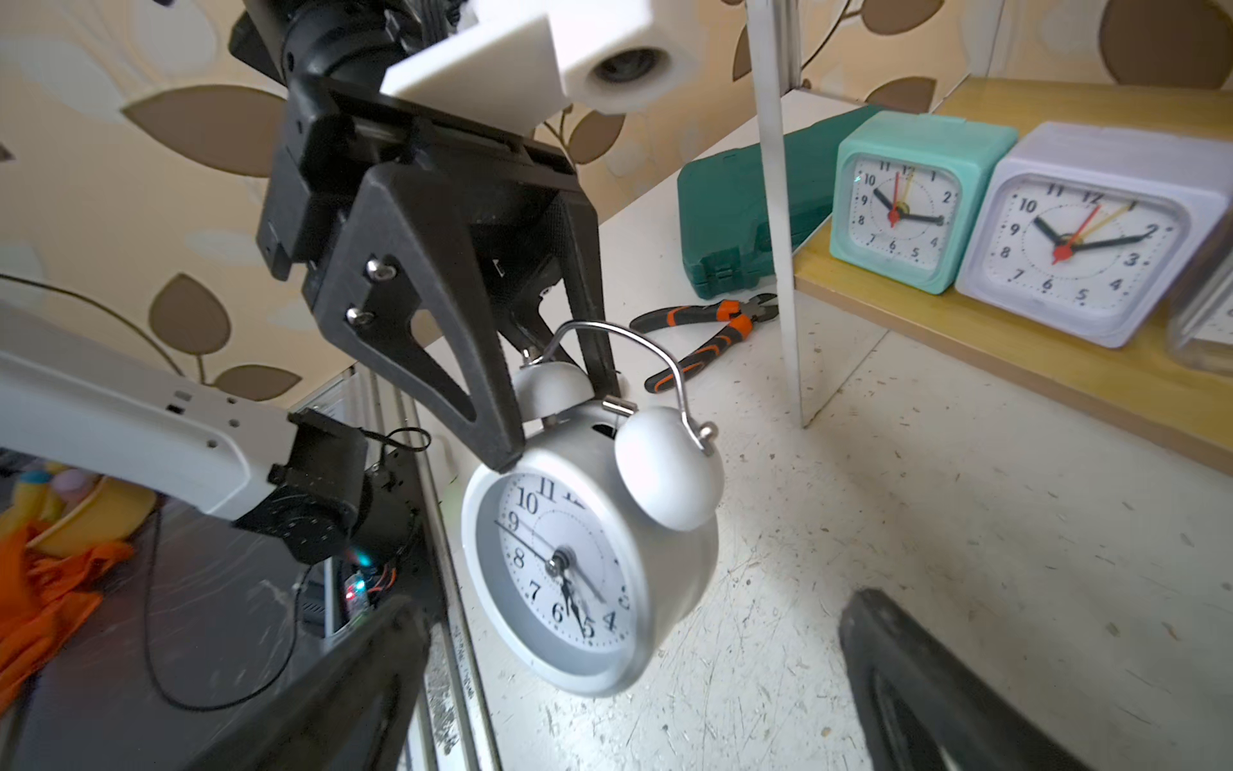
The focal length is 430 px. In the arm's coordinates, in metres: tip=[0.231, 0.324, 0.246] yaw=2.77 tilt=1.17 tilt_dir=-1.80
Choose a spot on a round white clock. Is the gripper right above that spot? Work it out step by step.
Round white clock: pixel (588, 579)
Going straight down, the gripper lands at: (654, 642)
Error right in the image: about -0.020 m
Error up in the image: about 0.016 m
Image right, in the arm's axes = (cos(yaw), sin(yaw)) = (cos(2.77), sin(2.77)) = (-0.932, 0.363)
Image up, in the arm's axes = (-sin(yaw), cos(yaw)) = (-0.363, -0.932)
Move = error right * image right + error up * image up = -0.020 * (-0.932, 0.363) + 0.016 * (-0.363, -0.932) = (0.013, -0.022) m
Goal = tip + move = (0.231, 0.324) + (0.013, -0.022) = (0.244, 0.302) m
Length of the move = sqrt(0.013^2 + (-0.022)^2) = 0.026 m
Lined up (within 0.02 m)? 0.026 >= 0.02, so no
